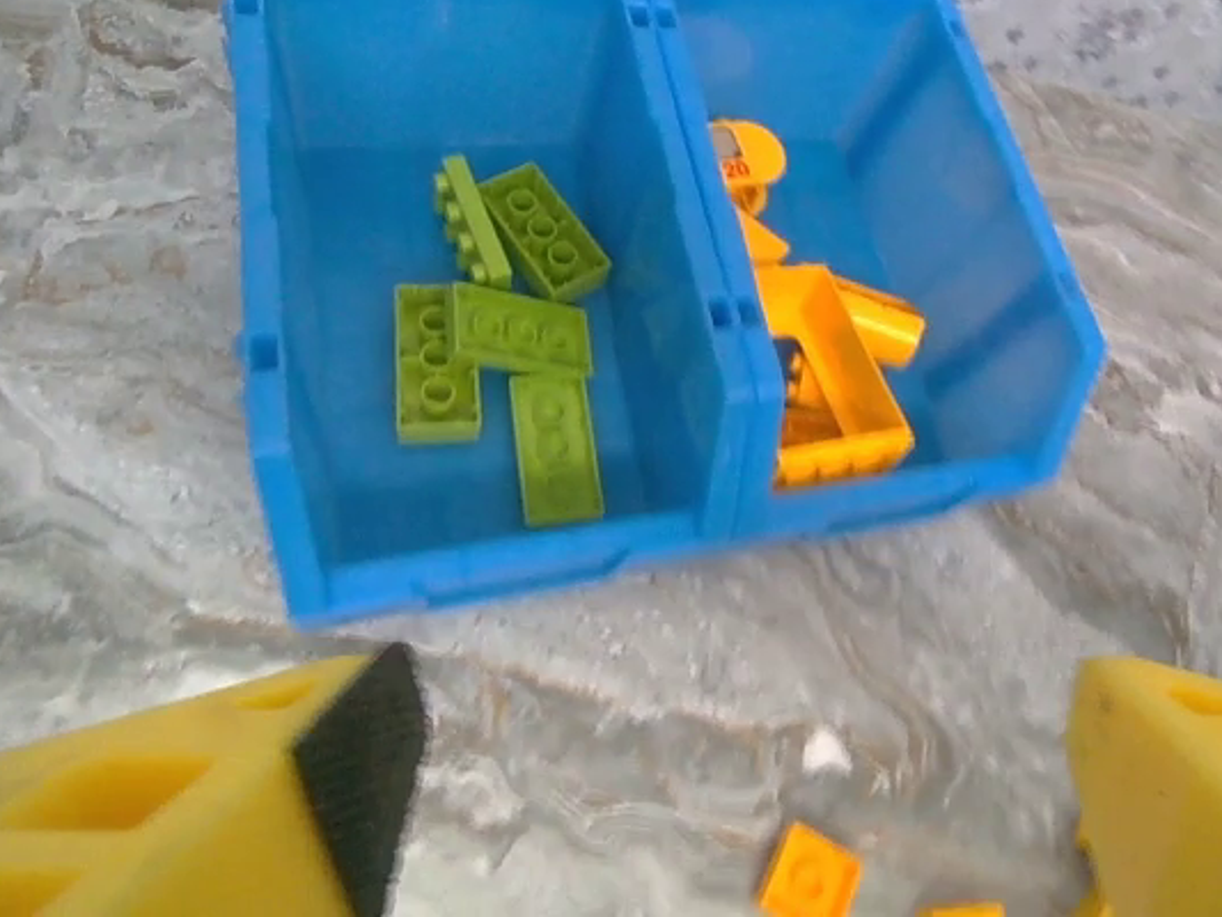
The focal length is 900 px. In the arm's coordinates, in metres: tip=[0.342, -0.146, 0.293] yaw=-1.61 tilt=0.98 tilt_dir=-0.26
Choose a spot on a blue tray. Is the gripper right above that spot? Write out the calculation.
Blue tray: at (441, 576)
Where the gripper would land: (504, 809)
Gap right in the picture ≈ -0.034 m
Gap up in the picture ≈ 0.068 m
Picture right, in the arm's axes = (cos(yaw), sin(yaw)) = (cos(-1.61), sin(-1.61)) = (-0.039, -0.999)
Picture up, in the arm's axes = (-sin(yaw), cos(yaw)) = (0.999, -0.039)
Move = gap right · picture right + gap up · picture up = -0.034 · (-0.039, -0.999) + 0.068 · (0.999, -0.039) = (0.069, 0.031) m
Target = tip + move = (0.342, -0.146) + (0.069, 0.031) = (0.411, -0.115) m
Length of the move = √(0.069² + 0.031²) = 0.076 m
Lined up (within 0.02 m)? 0.076 ≥ 0.02, so no
